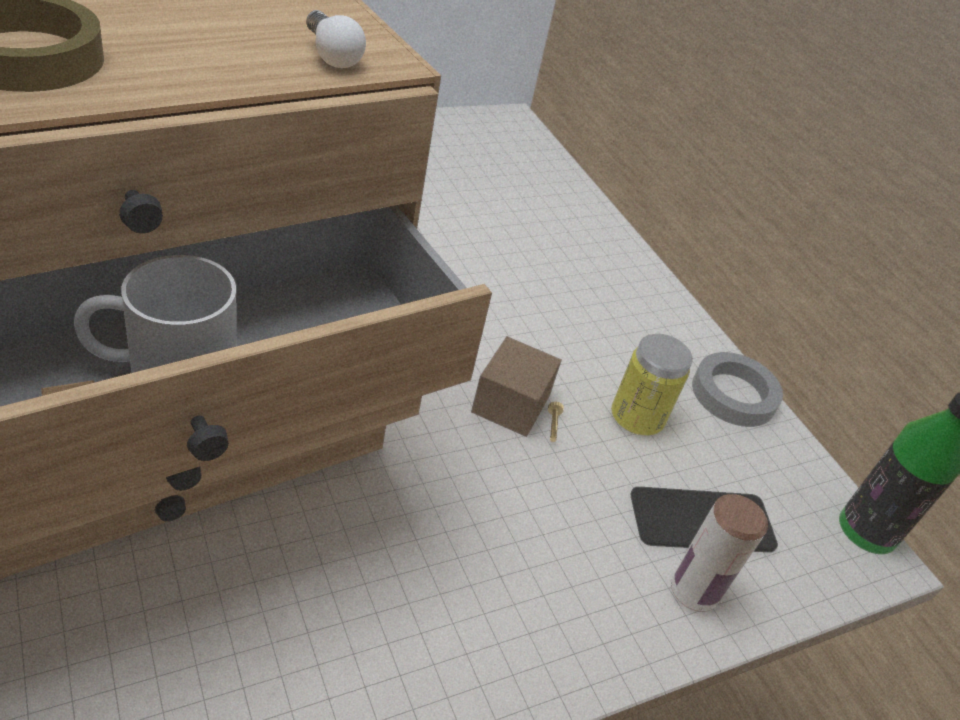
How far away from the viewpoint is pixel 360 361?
0.666 m

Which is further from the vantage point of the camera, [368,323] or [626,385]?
[626,385]

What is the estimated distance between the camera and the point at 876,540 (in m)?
0.988

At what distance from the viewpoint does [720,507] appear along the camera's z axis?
832 mm

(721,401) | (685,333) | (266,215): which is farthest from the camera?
(685,333)

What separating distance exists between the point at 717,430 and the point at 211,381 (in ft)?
2.306

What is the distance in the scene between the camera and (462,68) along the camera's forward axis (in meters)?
1.549

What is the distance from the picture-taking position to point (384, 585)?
2.822 feet

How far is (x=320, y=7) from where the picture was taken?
0.746m

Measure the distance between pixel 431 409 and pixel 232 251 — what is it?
358mm

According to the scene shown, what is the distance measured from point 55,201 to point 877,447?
1976 millimetres

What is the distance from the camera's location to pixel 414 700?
78.2 centimetres

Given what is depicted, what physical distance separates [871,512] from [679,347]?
0.277 m

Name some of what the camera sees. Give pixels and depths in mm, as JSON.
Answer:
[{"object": "mug", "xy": [167, 300], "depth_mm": 693}, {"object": "can", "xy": [718, 552], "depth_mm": 836}]

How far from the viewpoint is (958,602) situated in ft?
5.897

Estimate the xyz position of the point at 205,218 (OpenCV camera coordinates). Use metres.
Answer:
(-0.203, -0.104, 0.649)

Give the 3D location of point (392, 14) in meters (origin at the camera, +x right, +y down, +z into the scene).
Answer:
(-0.142, -0.560, 1.426)
